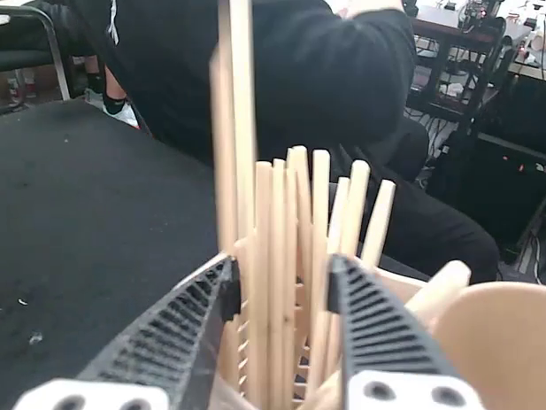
What distance separates point column 86, row 171 from point column 39, row 273 (inches)? A rough figure will do. Leave out the unit.
6
What distance separates point column 42, row 291 from point column 303, row 80 (inches)? A rough figure will do. Leave out the unit.
11
What distance separates point column 70, row 332 from point column 60, row 79 (inches)? A rough figure will do. Leave out the unit.
46
camera-to-point column 86, row 171 minus camera-to-point column 39, row 273 (inches)? A rough figure will do. Leave out the unit.
5
Of the two, point column 60, row 79 and point column 42, row 291, which one is farther back?
point column 60, row 79
depth of point column 131, row 289
I need it in inches. A rough figure will do. Leave out the unit.
13
Between point column 70, row 332 and point column 303, row 80, which is at greater depth?
point column 303, row 80
